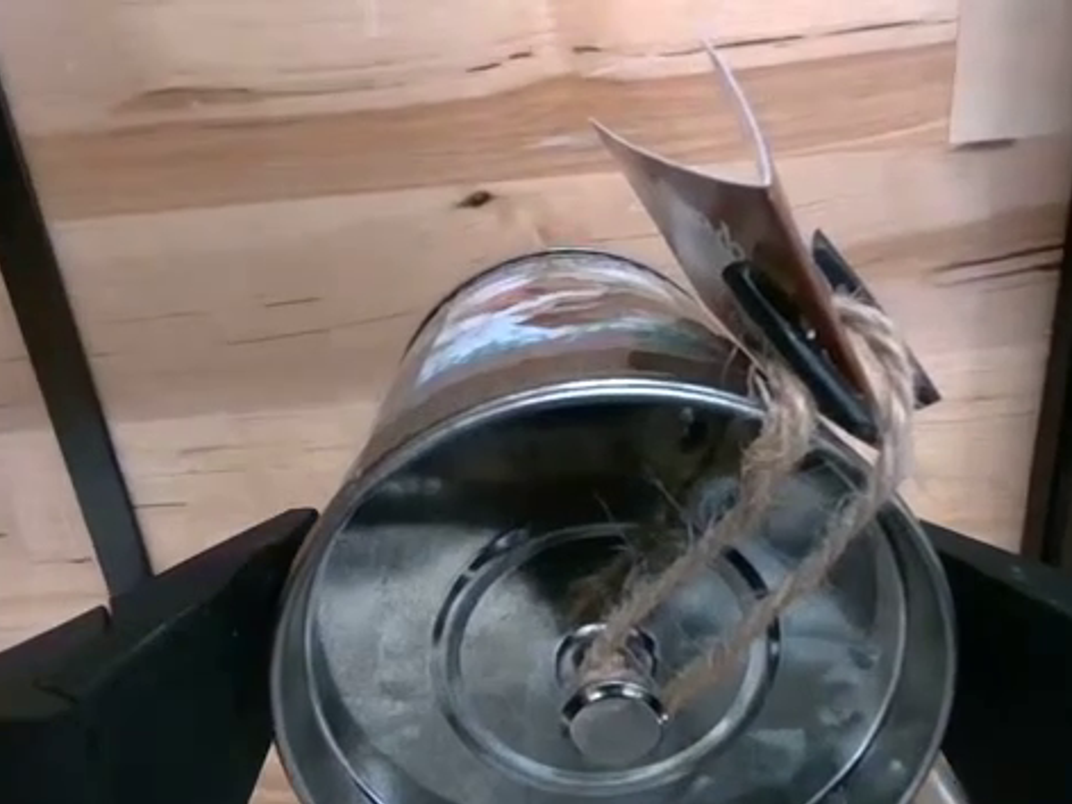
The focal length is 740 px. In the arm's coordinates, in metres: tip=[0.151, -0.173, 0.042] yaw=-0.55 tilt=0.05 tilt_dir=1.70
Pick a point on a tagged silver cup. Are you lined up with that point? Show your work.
Tagged silver cup: at (614, 566)
Going straight down, the gripper lands at: (608, 538)
Gap right in the image ≈ -0.001 m
Gap up in the image ≈ 0.009 m (measured in the arm's xy plane; from this camera angle, the point appears below the landing spot)
Image right, in the arm's axes = (cos(yaw), sin(yaw)) = (cos(-0.55), sin(-0.55)) = (0.853, -0.523)
Image up, in the arm's axes = (-sin(yaw), cos(yaw)) = (0.523, 0.853)
Move = gap right × image right + gap up × image up = -0.001 × (0.853, -0.523) + 0.009 × (0.523, 0.853) = (0.004, 0.008) m
Target = tip + move = (0.151, -0.173) + (0.004, 0.008) = (0.155, -0.165) m
Distance to move = √(0.004² + 0.008²) = 0.009 m
Lined up (within 0.02 m)? 0.009 < 0.02, so yes
